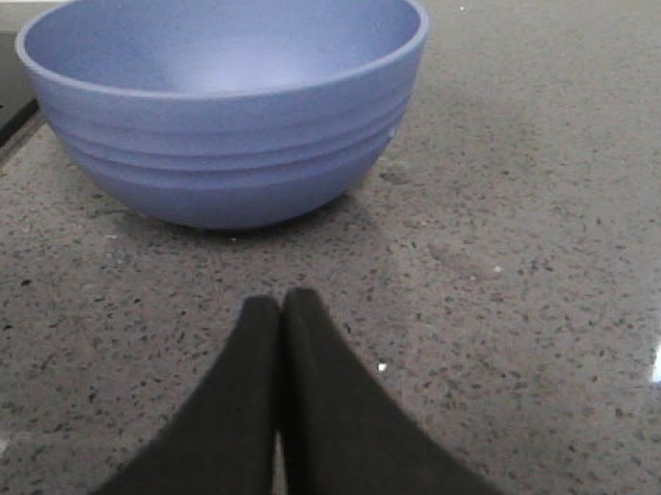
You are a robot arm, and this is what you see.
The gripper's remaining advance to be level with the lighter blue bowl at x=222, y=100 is 8.5 cm.
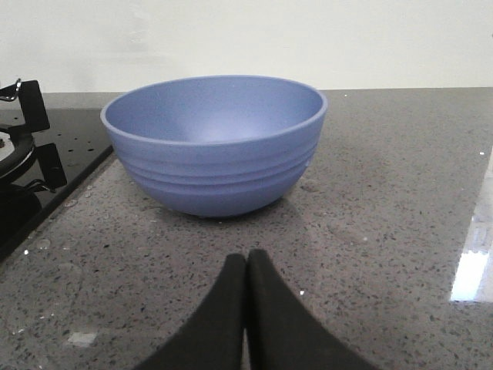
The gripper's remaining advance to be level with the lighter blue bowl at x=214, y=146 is 8.6 cm.
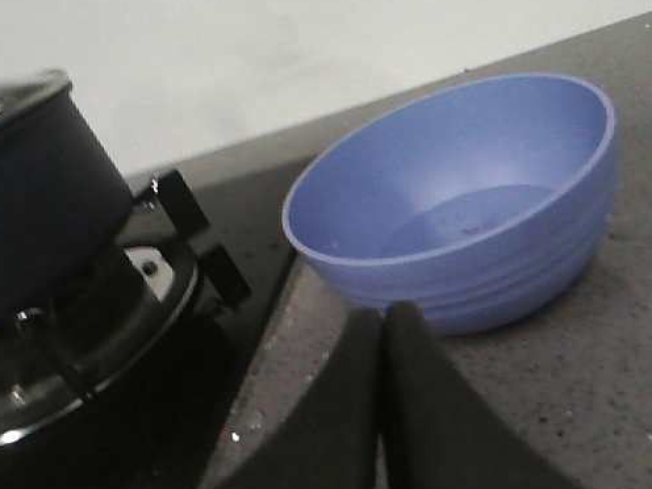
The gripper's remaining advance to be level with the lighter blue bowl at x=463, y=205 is 22.0 cm.
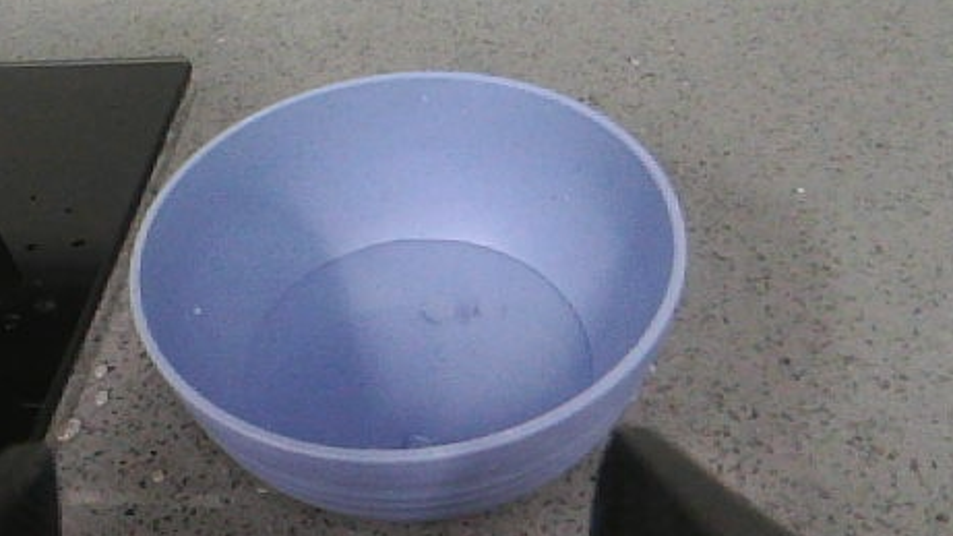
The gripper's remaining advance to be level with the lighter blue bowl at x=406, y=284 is 21.5 cm.
